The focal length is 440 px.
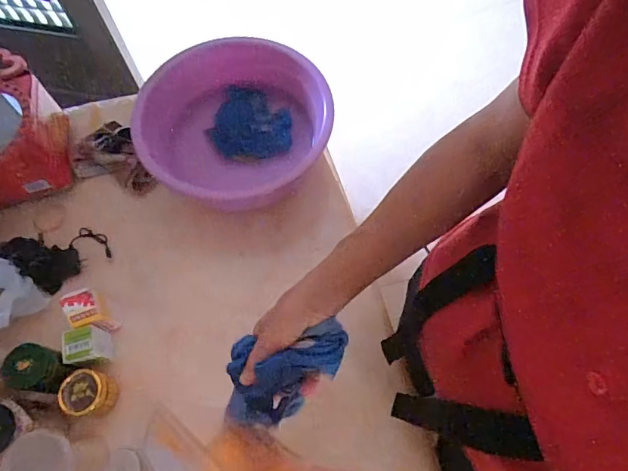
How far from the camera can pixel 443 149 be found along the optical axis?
416 millimetres

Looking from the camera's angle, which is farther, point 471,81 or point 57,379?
point 471,81

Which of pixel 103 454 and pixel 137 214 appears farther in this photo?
pixel 137 214

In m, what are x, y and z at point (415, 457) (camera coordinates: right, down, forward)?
(0.146, 0.321, 0.655)

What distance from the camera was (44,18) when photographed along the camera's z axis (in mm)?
1017

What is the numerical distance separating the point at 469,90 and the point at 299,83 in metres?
0.641

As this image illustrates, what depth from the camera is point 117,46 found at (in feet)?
3.689

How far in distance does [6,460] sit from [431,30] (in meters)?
1.072

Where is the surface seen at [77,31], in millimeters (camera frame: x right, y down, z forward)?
(-580, -501, 1054)

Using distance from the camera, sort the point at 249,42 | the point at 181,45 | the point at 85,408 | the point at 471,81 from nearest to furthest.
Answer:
1. the point at 85,408
2. the point at 249,42
3. the point at 471,81
4. the point at 181,45

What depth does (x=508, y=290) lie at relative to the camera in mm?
327

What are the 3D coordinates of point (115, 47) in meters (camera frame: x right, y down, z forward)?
(-0.517, -0.488, 1.123)

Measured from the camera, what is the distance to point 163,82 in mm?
796

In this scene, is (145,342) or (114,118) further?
(114,118)

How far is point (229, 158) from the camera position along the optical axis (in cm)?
83.3

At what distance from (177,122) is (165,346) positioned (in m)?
0.404

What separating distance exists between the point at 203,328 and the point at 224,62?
1.545ft

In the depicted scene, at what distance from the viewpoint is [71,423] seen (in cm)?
62.7

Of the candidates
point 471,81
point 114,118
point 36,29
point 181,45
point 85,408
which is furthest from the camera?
point 181,45

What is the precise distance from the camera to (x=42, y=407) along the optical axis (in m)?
0.629

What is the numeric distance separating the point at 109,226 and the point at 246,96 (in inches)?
13.54

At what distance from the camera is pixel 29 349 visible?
58.9 centimetres

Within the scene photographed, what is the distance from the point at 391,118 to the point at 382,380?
29.72 inches
